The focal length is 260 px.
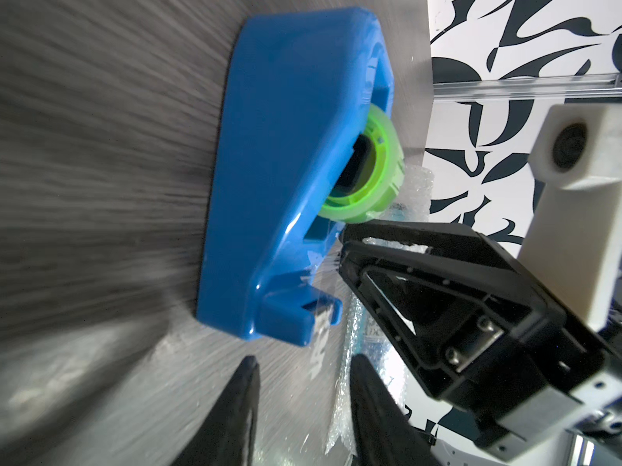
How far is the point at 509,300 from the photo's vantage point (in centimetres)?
10.8

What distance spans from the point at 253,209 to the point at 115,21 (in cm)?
5.5

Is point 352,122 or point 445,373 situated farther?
point 445,373

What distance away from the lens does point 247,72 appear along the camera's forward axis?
87 millimetres

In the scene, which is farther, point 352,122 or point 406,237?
point 406,237

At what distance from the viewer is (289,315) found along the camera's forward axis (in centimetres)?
8.8

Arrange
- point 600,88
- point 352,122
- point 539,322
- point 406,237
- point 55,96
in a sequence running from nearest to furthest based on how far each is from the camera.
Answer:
point 55,96 → point 352,122 → point 539,322 → point 406,237 → point 600,88

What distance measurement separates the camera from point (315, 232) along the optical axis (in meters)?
0.103

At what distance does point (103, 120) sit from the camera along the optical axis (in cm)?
5.9

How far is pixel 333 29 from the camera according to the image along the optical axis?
0.265ft

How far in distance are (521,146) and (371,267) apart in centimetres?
81.7

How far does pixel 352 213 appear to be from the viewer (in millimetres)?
93

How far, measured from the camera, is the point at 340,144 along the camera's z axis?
82 millimetres

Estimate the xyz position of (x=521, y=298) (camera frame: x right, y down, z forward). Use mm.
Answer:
(79, 23, 103)

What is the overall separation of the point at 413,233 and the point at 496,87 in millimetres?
759

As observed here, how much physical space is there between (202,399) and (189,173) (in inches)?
3.54

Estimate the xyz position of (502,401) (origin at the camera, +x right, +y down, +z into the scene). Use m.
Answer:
(0.078, 0.065, 0.113)

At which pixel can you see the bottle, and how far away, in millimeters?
(366,335), 295 millimeters
